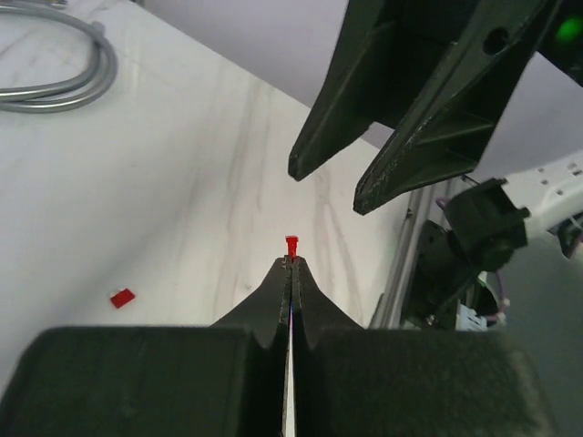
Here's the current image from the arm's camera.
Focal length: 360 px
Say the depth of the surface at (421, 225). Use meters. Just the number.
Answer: 0.558
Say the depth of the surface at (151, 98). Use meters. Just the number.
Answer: 0.528
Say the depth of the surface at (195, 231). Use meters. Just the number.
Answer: 0.405
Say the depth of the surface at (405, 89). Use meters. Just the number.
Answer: 0.189
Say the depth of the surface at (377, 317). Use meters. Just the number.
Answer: 0.421
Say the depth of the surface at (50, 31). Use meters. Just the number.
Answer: 0.535
